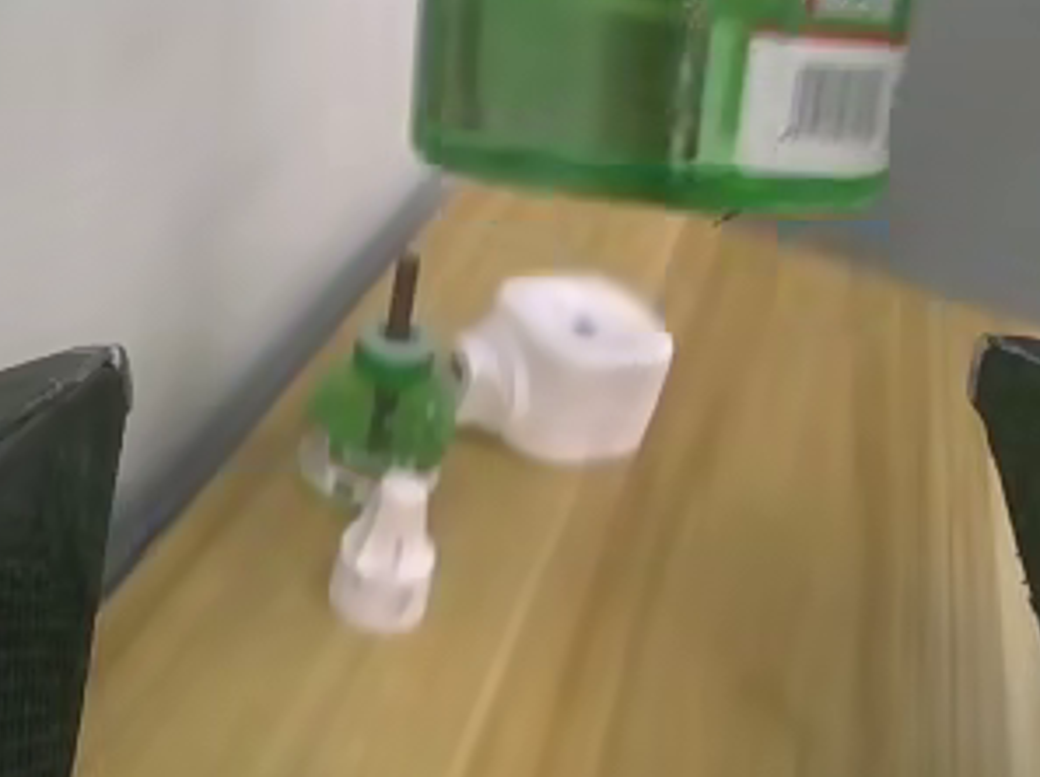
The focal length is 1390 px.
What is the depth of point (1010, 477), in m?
0.095
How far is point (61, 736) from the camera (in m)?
0.085
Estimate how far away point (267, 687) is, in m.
0.338
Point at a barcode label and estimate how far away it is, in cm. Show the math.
Location: (817, 99)
Edge pixels: (812, 177), (823, 44)
Span in the image = √((823 - 812)² + (177 - 44)²) = 133 px
Actual span ≈ 1.2 cm
Depth = focal length · actual span / span in the image = 1390 · 1.2 / 133 = 12.5 cm
